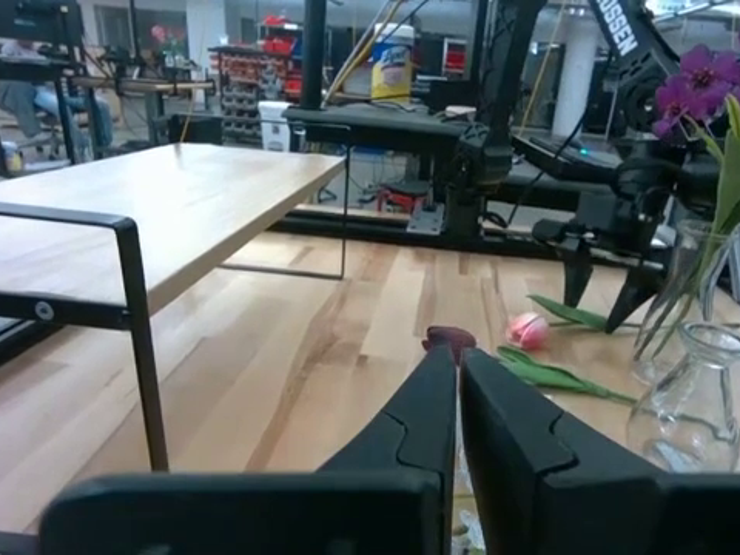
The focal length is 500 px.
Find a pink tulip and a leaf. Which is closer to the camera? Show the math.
Pink tulip: pixel (529, 326), depth ≈ 48.0 cm
Leaf: pixel (574, 315), depth ≈ 54.5 cm
Comparison: 48.0 < 54.5
Closer to the camera: pink tulip
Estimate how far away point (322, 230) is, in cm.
76.0
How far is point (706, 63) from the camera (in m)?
0.352
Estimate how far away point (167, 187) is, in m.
0.385
